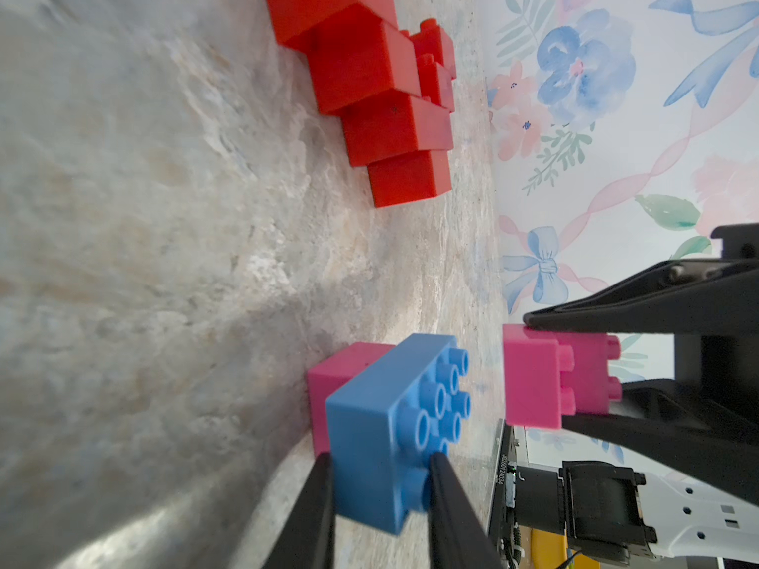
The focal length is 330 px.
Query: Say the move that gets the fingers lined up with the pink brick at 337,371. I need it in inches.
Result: Left: 0.6 inches, up: 0.5 inches
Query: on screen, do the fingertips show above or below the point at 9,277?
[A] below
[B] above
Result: A
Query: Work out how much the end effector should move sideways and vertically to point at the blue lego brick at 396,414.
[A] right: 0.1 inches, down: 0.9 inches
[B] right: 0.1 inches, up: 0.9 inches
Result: B
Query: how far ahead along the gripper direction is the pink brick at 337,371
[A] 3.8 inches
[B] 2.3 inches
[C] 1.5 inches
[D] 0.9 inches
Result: D
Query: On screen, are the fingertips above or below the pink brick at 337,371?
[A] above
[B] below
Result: B
